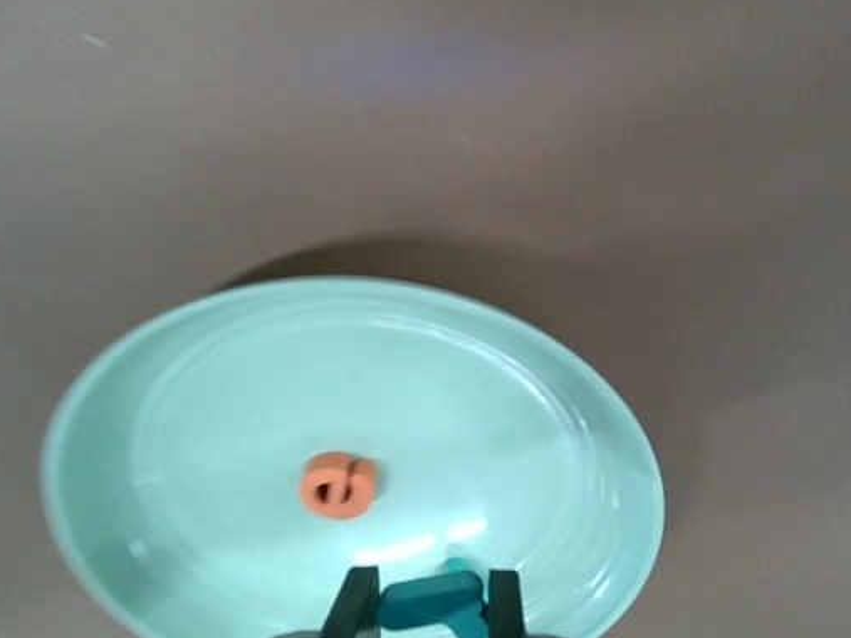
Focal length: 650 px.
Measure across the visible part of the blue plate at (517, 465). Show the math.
Actual span: about 18.4 cm
Edges: (45, 495), (648, 443)
Apparent span = sqrt((648 - 45)^2 + (495 - 443)^2) = 605 px
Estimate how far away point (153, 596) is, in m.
0.24
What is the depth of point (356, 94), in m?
0.16
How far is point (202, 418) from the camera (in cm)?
21.1
